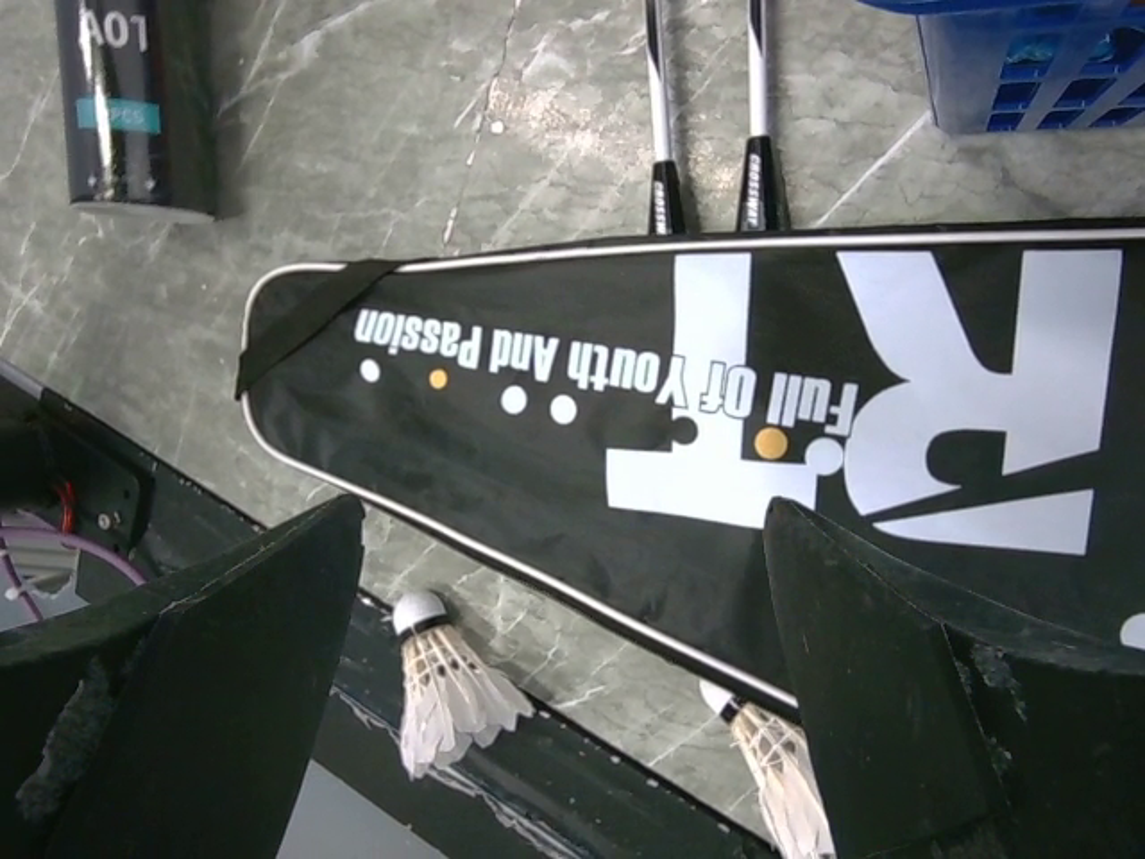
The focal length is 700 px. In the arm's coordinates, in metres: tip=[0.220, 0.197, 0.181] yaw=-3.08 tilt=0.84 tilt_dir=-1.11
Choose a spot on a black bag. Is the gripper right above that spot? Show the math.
Black bag: pixel (591, 416)
Going straight down, the gripper lands at: (713, 436)
Error right in the picture: about -0.051 m
Error up in the picture: about 0.006 m
Picture right, in the arm's axes = (cos(yaw), sin(yaw)) = (cos(-3.08), sin(-3.08)) = (-0.998, -0.062)
Picture up, in the arm's axes = (-sin(yaw), cos(yaw)) = (0.062, -0.998)
Move = error right * picture right + error up * picture up = -0.051 * (-0.998, -0.062) + 0.006 * (0.062, -0.998) = (0.051, -0.003) m
Target = tip + move = (0.220, 0.197) + (0.051, -0.003) = (0.271, 0.194) m
Length of the move = sqrt(0.051^2 + (-0.003)^2) = 0.051 m
Lined up (within 0.02 m)? 0.051 >= 0.02, so no
